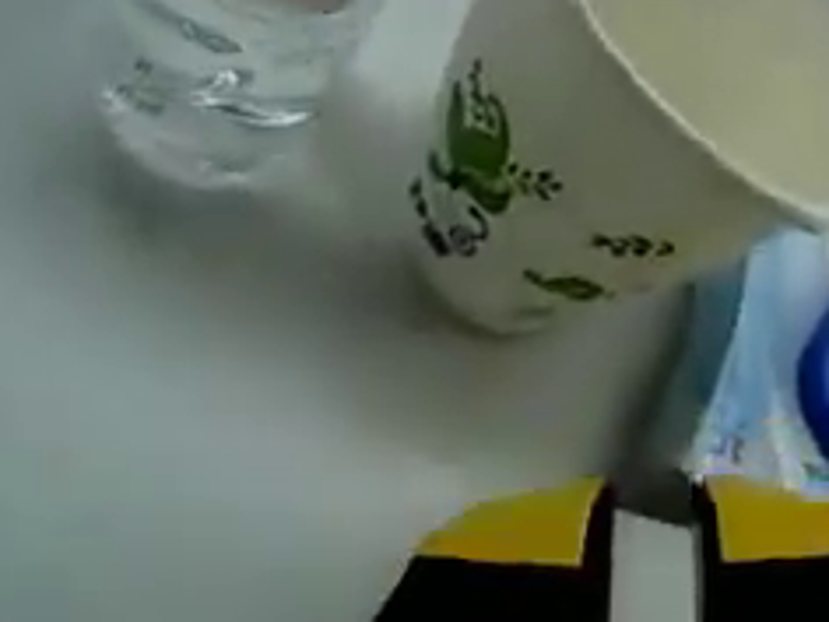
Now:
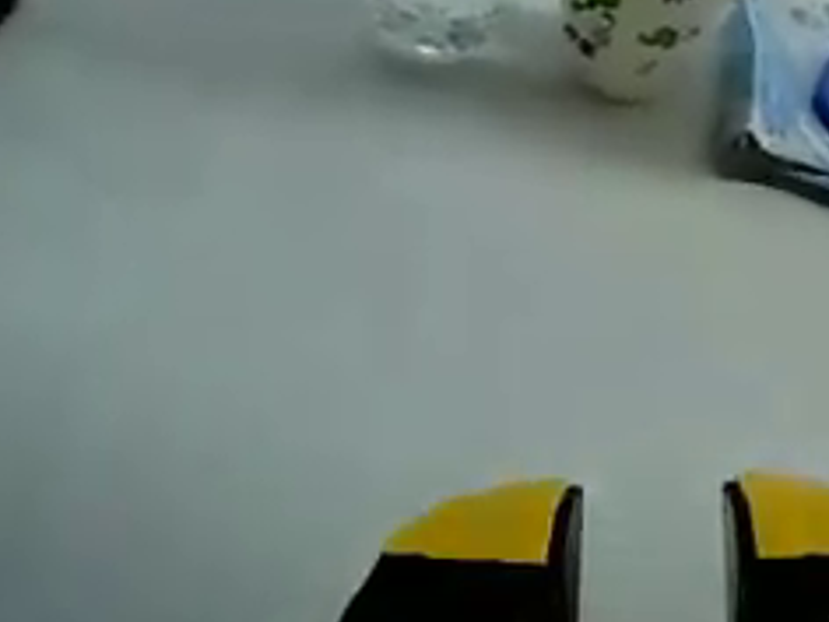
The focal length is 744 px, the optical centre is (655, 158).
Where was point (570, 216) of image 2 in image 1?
[318, 562]
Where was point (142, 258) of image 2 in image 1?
out of view
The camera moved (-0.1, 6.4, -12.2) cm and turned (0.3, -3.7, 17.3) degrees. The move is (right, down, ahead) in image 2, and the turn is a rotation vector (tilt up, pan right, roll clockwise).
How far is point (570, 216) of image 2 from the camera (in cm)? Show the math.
In image 1: (318, 562)
Lens distortion: too large to triangulate
Depth ≈ 22.7 cm
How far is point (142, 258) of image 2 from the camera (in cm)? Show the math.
In image 1: out of view, so can't triangulate
Depth ≈ 16.2 cm
